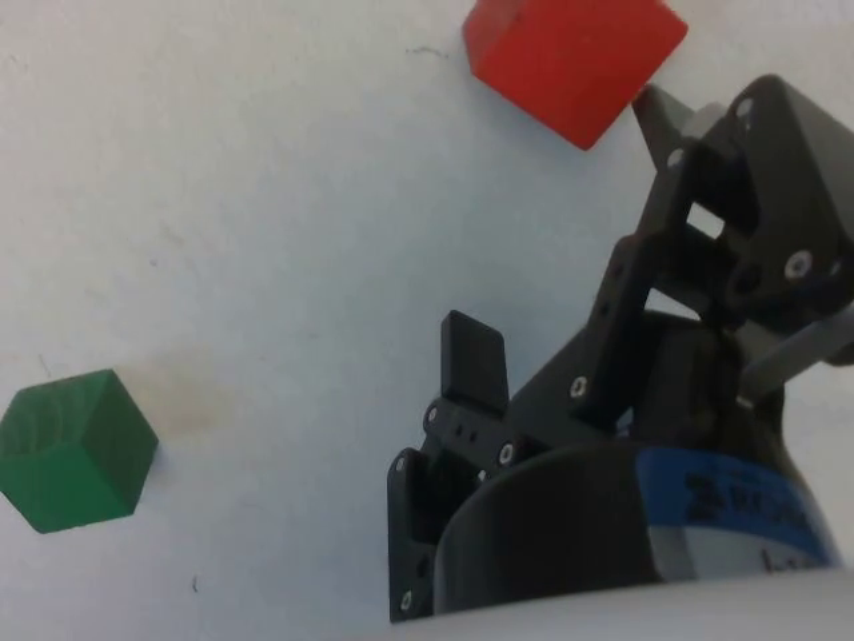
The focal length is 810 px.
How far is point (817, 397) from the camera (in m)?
0.421
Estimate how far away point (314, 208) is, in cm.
33.8
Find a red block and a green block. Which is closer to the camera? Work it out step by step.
Red block: pixel (574, 60), depth ≈ 25.3 cm
Green block: pixel (78, 444), depth ≈ 34.7 cm
Comparison: 25.3 < 34.7
Answer: red block
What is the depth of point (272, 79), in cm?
30.5
